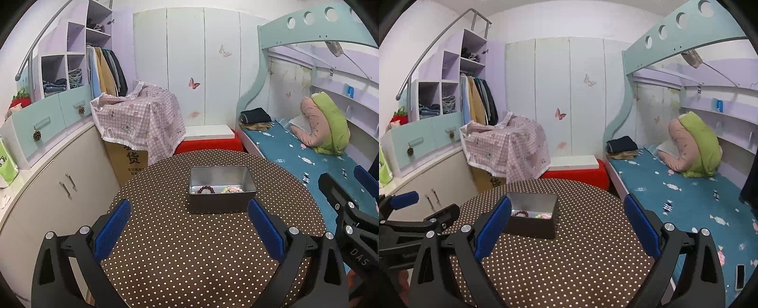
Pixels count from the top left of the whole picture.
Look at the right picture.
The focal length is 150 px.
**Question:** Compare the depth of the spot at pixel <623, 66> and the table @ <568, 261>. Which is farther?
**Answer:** spot at pixel <623, 66>

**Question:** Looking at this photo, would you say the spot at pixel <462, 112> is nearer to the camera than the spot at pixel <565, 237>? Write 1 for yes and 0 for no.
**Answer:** 0

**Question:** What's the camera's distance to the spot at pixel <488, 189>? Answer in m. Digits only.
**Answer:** 1.14

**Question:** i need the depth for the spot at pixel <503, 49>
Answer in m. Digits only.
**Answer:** 1.29

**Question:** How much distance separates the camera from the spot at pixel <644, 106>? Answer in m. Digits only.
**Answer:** 1.55

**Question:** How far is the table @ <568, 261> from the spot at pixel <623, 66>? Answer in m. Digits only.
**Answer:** 1.87

